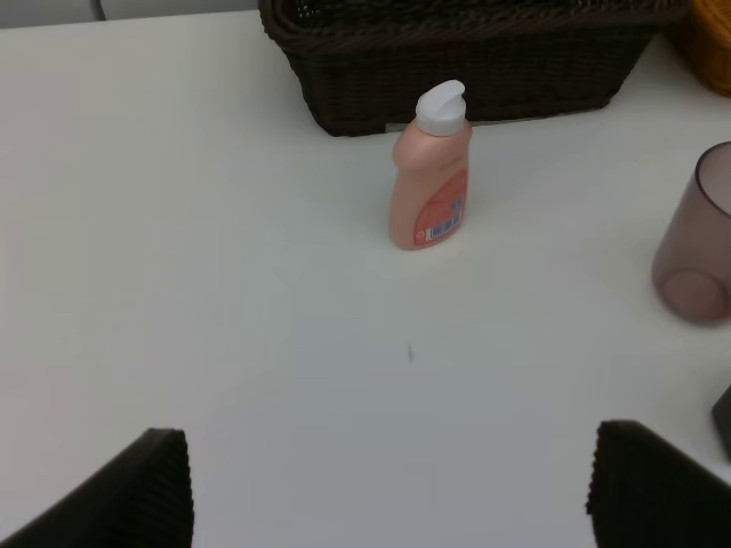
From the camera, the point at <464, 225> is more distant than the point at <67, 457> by 11.6 cm.
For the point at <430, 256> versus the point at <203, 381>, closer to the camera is the point at <203, 381>.
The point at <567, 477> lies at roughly 38.8 cm from the camera.
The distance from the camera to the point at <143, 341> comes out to 44.0 cm.
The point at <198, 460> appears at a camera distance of 39.1 cm.
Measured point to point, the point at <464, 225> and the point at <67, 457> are 29.9 cm apart.
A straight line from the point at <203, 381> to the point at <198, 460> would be 5.1 cm long.
